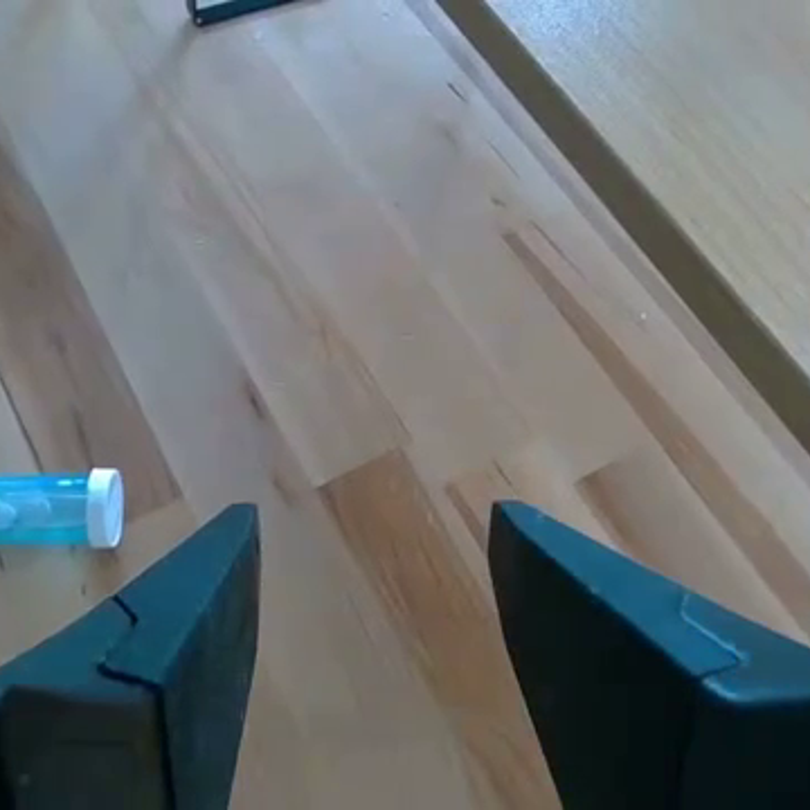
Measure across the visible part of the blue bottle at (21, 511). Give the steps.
True span ≈ 2.2 cm
Opposite edges: (21, 478), (21, 543)
Span in the image = 543 - 478 = 65 px
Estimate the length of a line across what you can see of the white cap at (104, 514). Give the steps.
True span ≈ 2.7 cm
Opposite edges: (104, 469), (104, 547)
Span in the image = 547 - 469 = 78 px
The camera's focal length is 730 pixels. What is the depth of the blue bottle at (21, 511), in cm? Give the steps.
Depth = focal length × true span / span in the image = 730 × 2.2 / 65 = 24.7 cm
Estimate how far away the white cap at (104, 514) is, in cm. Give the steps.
Depth = focal length × true span / span in the image = 730 × 2.7 / 78 = 25.3 cm
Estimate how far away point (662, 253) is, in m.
0.16
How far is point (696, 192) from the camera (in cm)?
15.5
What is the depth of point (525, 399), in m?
0.30
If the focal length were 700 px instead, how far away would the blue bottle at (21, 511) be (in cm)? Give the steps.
Depth = focal length × true span / span in the image = 700 × 2.2 / 65 = 23.7 cm
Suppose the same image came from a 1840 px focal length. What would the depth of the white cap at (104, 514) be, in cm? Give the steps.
Depth = focal length × true span / span in the image = 1840 × 2.7 / 78 = 63.7 cm
